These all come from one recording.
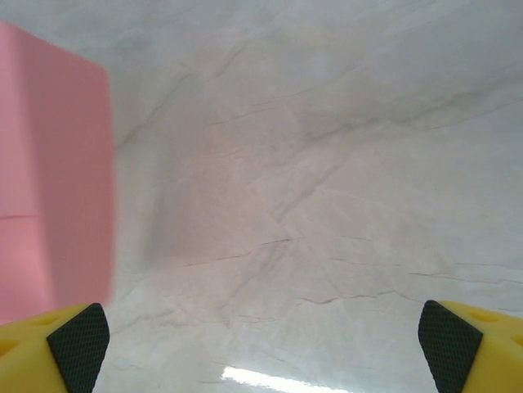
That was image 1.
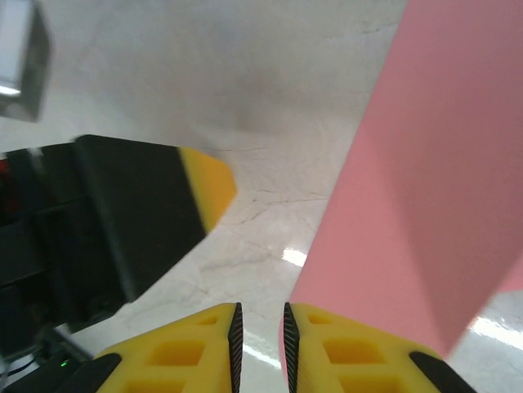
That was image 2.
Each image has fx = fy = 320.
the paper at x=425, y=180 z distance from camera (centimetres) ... 15
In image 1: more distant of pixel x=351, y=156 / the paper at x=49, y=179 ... pixel x=351, y=156
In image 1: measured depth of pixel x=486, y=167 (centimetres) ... 20
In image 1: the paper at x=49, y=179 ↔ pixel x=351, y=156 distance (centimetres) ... 20
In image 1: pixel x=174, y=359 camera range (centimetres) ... 29
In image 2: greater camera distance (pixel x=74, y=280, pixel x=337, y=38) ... pixel x=337, y=38
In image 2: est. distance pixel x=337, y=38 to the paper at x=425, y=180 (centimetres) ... 8
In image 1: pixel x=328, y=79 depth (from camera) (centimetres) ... 25
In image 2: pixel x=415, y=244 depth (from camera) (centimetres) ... 16
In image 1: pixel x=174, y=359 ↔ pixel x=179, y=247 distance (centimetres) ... 10
